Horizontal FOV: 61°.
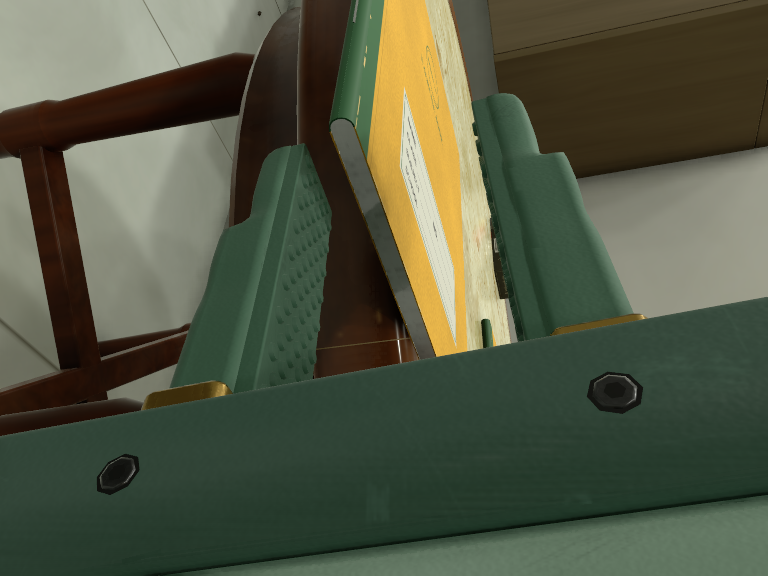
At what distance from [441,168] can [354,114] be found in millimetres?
140

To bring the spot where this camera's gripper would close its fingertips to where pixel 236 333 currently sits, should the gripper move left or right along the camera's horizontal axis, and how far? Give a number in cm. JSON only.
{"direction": "left", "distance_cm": 2.6}

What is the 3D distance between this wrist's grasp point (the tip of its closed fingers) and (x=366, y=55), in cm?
2.8

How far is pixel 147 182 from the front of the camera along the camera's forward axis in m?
0.960

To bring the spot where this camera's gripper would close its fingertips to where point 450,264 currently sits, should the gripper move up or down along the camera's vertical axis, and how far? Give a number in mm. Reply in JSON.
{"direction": "down", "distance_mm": 20}

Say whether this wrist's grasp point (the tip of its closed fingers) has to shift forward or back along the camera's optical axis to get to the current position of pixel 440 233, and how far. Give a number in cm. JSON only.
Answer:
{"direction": "forward", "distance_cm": 9.2}

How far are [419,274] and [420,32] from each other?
12.9 cm

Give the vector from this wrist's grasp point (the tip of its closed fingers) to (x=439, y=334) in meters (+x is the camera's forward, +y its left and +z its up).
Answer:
(0.057, -0.015, -0.044)

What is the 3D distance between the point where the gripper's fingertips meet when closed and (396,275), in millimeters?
33

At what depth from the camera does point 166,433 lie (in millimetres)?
70

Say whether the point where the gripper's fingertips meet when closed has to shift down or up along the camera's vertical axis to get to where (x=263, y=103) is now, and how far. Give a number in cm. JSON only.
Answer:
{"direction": "up", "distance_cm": 5.6}

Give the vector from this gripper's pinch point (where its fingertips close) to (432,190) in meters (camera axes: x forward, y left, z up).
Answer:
(0.087, -0.015, 0.006)

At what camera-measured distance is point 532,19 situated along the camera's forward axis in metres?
0.930

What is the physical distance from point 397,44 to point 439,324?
90 millimetres

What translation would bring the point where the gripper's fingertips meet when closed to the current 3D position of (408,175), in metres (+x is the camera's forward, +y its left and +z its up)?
(0.041, -0.004, 0.003)

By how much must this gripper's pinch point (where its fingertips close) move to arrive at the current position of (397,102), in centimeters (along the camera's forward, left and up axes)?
(4.0, -0.1, 2.5)

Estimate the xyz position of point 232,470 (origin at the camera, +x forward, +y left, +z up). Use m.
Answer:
(0.064, 0.015, -0.018)

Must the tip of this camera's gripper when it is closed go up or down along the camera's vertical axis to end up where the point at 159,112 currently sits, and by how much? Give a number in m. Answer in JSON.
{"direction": "up", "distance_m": 0.105}

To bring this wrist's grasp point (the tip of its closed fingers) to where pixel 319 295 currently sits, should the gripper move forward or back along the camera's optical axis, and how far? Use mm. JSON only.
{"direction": "back", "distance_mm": 19}

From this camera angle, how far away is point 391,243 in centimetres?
16.1
